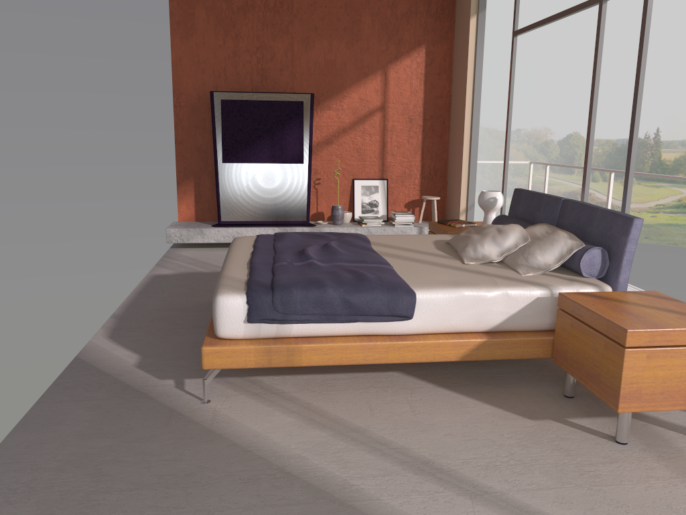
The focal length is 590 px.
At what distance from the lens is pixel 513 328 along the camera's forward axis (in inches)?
130

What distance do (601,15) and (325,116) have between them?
377cm

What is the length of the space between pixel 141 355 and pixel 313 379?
1.15 meters

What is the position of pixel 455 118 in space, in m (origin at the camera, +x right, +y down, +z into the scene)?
(1.42, -1.75, 7.50)

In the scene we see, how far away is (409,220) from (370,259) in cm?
361

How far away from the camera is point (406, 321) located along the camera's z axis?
3.19 meters

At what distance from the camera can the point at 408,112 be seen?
300 inches

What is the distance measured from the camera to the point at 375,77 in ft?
24.5

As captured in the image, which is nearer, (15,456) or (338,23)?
(15,456)

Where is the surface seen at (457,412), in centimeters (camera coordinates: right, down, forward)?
(58, 79, 302)

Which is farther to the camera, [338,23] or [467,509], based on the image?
[338,23]

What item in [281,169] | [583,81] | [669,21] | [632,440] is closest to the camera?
[632,440]

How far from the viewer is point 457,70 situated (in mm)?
7373

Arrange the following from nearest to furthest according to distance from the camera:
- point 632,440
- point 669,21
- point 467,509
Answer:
point 467,509 < point 632,440 < point 669,21

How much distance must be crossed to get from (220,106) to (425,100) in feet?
8.49

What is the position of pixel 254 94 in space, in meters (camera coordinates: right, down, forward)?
(-1.03, -1.90, 6.96)

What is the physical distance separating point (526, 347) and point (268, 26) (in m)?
5.48

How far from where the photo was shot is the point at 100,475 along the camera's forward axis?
7.94ft

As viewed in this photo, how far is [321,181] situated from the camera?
7652mm

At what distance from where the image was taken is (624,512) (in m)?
2.23

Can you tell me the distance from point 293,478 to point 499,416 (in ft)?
3.76

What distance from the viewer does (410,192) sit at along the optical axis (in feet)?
25.7

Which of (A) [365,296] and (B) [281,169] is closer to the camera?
(A) [365,296]
